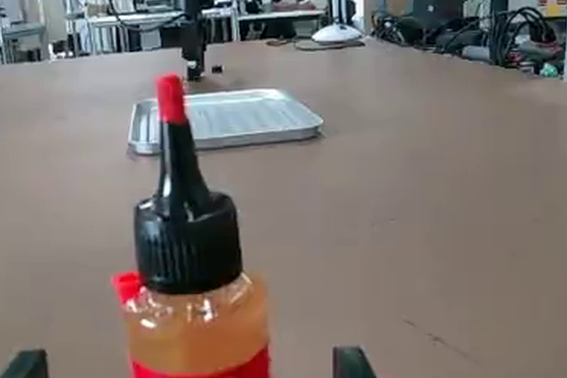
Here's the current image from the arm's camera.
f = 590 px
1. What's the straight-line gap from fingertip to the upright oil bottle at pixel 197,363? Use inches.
Approx. 1.5 inches.
